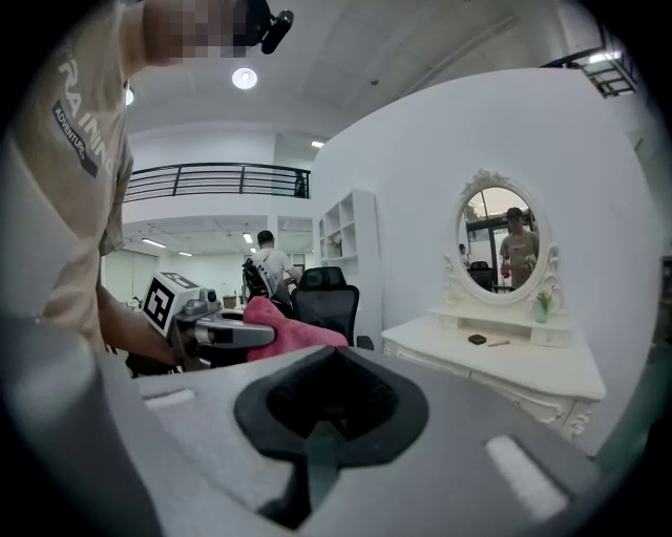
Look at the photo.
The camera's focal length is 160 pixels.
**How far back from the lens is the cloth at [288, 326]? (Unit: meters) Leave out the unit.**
0.20

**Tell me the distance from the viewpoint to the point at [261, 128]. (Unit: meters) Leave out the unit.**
3.09

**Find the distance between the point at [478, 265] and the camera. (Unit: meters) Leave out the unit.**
0.75

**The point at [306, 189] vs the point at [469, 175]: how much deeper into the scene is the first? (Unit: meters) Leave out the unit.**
2.92

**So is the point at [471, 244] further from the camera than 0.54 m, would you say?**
Yes.

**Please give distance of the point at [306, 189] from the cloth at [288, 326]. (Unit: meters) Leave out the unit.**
4.02

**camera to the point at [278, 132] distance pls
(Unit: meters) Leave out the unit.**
3.39

